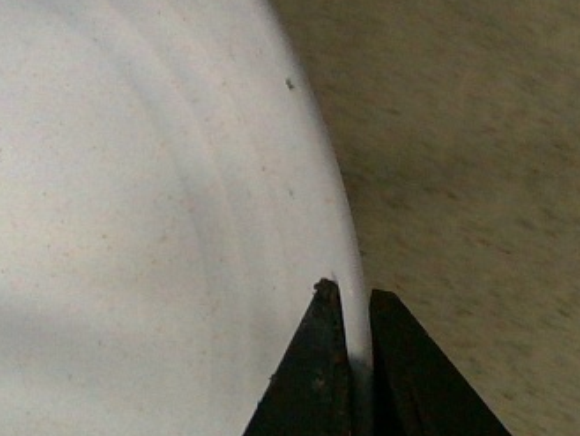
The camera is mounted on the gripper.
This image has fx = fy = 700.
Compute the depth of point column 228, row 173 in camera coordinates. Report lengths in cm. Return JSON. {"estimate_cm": 11.6}
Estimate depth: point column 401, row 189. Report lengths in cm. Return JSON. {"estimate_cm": 27.4}
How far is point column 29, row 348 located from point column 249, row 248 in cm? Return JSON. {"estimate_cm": 5.2}
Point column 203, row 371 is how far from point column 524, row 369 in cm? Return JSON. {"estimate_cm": 16.6}
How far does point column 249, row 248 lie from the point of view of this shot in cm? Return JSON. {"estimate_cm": 11.6}
